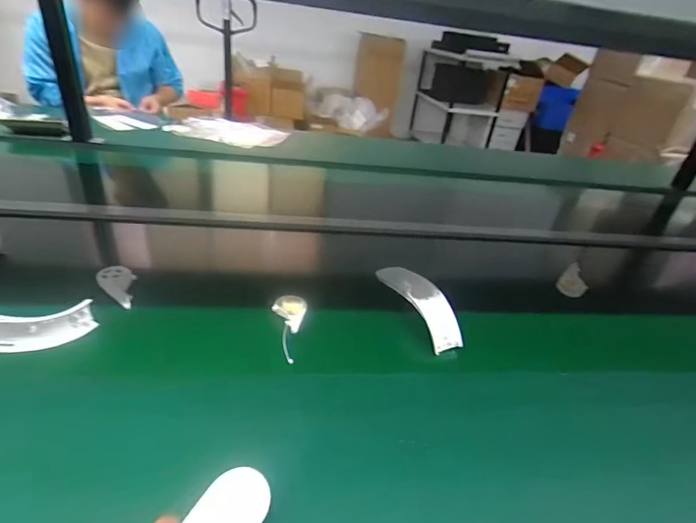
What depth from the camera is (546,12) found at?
114.8 cm

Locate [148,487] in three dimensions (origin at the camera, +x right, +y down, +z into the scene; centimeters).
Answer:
(-26.3, 29.7, 51.0)

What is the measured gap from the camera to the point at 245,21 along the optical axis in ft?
8.09

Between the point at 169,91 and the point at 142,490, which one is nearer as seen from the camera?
the point at 142,490

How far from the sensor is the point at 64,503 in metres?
0.45

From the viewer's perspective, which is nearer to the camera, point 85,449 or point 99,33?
point 85,449

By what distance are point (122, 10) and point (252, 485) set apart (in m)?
1.62

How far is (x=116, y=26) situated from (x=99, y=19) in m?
0.05

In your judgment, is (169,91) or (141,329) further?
(169,91)

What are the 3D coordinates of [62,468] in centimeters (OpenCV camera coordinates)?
(-33.9, 24.6, 46.2)

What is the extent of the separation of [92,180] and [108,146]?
0.13 meters

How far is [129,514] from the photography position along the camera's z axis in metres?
0.48

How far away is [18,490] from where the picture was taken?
42.6 centimetres

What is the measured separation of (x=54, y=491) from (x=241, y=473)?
0.29 metres

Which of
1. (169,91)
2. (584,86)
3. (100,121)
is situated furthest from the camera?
(584,86)

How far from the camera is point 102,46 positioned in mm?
1376

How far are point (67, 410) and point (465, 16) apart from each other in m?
1.39

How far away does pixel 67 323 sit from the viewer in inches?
18.67

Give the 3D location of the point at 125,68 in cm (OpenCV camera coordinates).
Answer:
(-82.0, -71.0, 142.8)

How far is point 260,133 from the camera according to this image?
136.0cm

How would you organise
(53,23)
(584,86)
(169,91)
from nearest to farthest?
(53,23)
(169,91)
(584,86)

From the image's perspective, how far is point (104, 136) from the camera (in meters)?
1.10

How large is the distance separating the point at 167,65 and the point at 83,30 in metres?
0.30
